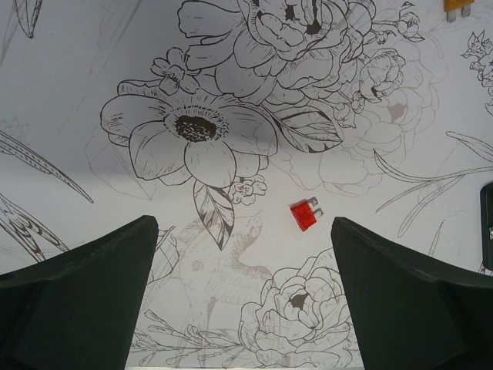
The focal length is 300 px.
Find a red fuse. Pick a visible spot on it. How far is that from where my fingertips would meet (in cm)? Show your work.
Where the fingertips would meet: at (234, 222), depth: about 15.0 cm
Red fuse: at (305, 216), depth: about 20.6 cm
Forward = object depth - fingertip depth = 20.6 - 15.0 = 5.6 cm
Right of the fingertips: about 4.6 cm
Down from the fingertips: about 0.3 cm
Distance = sqrt(forward^2 + right^2 + down^2) = sqrt(5.6^2 + 4.6^2 + 0.3^2) = 7.3 cm
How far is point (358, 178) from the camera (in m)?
0.208
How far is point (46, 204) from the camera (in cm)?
17.1
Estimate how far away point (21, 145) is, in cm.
15.8
